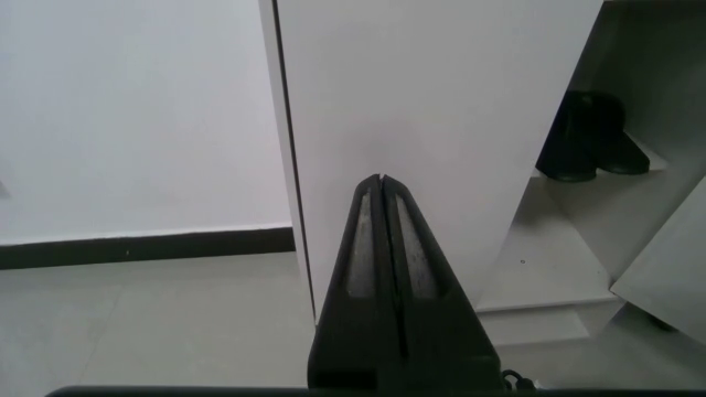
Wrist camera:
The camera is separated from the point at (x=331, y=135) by 33 cm.
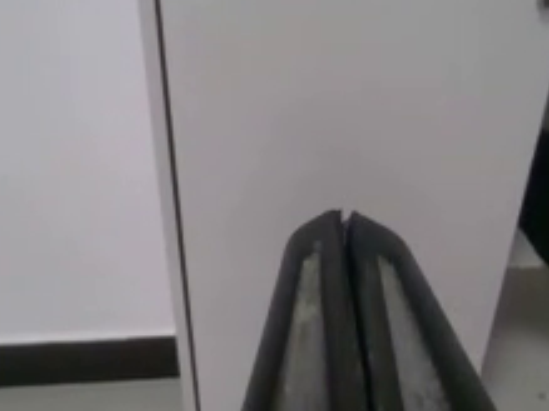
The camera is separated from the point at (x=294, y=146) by 58 cm.
